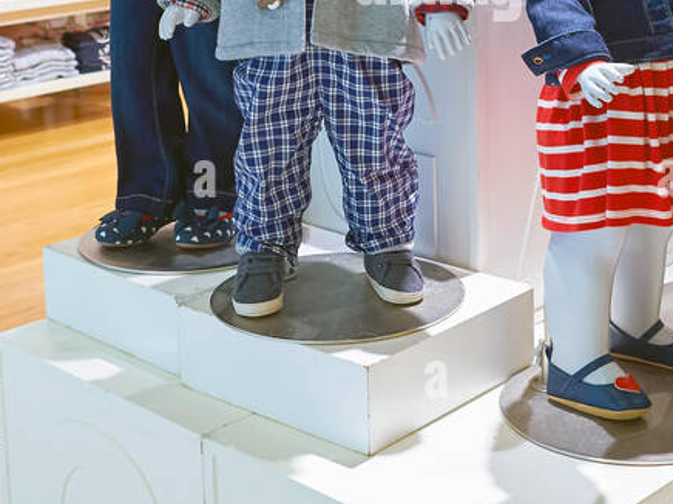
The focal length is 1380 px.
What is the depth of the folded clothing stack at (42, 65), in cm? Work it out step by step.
Endpoints: (13, 62), (76, 62)
Physical size ≈ 28.5 cm
Size in pixels = 76 - 13 = 63 px
Distance from the camera = focal length · physical size / size in pixels = 1380 · 28.5 / 63 = 624.3 cm
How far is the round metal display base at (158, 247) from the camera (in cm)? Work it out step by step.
Endpoints: (78, 251), (234, 251)
Physical size ≈ 28.5 cm
Size in pixels = 234 - 78 = 156 px
Distance from the camera = focal length · physical size / size in pixels = 1380 · 28.5 / 156 = 252.1 cm
